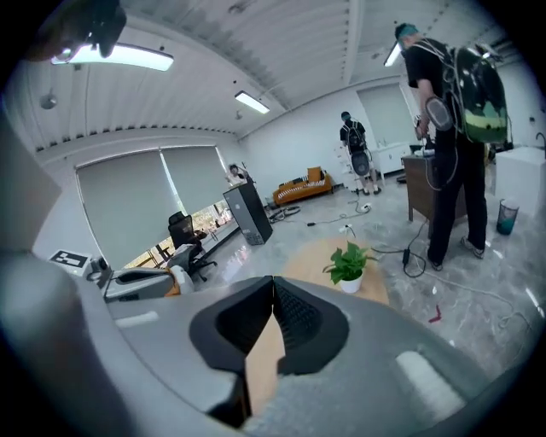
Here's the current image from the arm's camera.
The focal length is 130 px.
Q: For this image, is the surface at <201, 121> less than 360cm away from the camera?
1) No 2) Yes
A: 2
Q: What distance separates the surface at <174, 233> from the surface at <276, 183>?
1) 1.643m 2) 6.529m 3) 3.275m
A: 3
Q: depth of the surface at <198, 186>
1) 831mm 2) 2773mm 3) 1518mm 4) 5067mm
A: 2
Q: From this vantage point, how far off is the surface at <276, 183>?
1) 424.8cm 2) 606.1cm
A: 1
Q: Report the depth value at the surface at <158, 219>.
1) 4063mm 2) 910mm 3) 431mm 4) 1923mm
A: 4
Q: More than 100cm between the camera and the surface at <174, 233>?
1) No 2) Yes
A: 2
